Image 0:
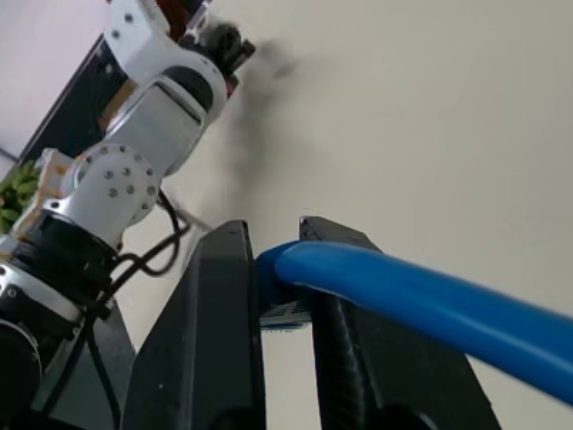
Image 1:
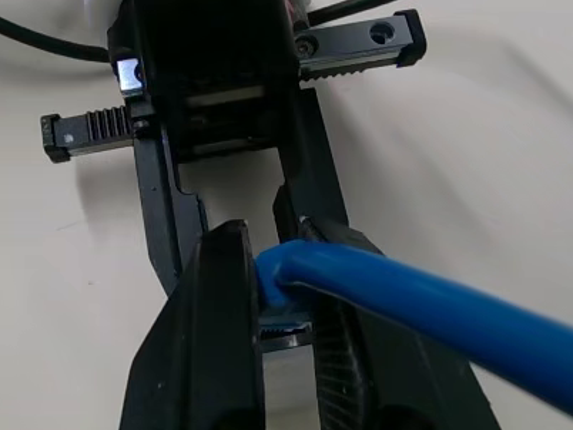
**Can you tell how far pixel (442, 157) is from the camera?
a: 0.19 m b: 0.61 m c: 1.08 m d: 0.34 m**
a

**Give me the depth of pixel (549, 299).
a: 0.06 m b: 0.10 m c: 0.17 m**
c

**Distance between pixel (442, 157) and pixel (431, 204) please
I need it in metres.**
0.02 m

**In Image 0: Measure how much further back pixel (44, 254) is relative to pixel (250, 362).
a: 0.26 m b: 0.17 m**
a

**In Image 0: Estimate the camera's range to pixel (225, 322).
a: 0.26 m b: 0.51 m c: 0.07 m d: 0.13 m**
c

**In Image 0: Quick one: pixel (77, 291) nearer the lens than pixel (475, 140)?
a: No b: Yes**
a

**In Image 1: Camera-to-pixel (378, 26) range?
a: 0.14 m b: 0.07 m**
a

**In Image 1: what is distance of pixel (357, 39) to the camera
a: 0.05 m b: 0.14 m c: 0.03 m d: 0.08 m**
b

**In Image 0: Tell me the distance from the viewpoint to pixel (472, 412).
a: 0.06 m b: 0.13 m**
a

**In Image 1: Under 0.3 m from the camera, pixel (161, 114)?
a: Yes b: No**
a

